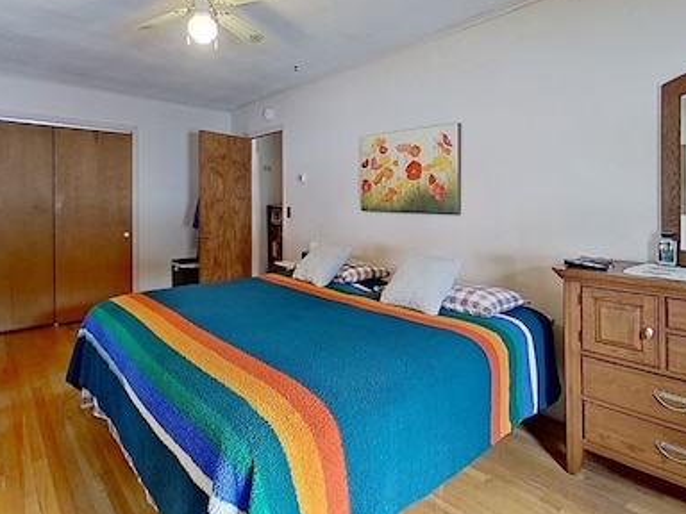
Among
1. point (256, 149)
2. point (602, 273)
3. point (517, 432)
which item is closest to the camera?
point (602, 273)

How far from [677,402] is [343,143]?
2.92 metres

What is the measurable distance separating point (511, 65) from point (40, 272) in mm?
4513

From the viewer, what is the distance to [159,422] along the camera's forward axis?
1.45 m

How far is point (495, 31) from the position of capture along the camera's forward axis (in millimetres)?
2903

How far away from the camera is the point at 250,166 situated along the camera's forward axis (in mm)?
5060

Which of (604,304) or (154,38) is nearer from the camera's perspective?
(604,304)

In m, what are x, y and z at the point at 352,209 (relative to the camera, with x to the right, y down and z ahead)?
(0.07, -0.42, 3.97)

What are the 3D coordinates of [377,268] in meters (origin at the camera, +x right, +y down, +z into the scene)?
(0.25, 0.09, 3.45)

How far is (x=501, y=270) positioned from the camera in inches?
119

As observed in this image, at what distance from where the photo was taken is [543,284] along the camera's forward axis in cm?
281

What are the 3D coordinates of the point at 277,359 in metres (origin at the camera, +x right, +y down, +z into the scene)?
(-0.26, 0.40, 1.73)

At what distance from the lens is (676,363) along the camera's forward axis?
1942mm

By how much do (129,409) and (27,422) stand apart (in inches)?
53.5

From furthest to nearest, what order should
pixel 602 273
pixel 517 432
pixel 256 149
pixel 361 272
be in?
pixel 256 149
pixel 361 272
pixel 517 432
pixel 602 273

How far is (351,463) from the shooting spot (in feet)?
4.55

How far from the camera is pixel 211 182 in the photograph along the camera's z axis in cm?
461

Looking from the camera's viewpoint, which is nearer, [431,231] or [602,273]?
[602,273]

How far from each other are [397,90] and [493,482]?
2710 mm

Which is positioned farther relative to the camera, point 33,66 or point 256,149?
point 256,149

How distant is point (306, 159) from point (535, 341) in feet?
9.07

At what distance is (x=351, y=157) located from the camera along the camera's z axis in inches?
155

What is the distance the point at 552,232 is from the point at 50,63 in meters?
4.01
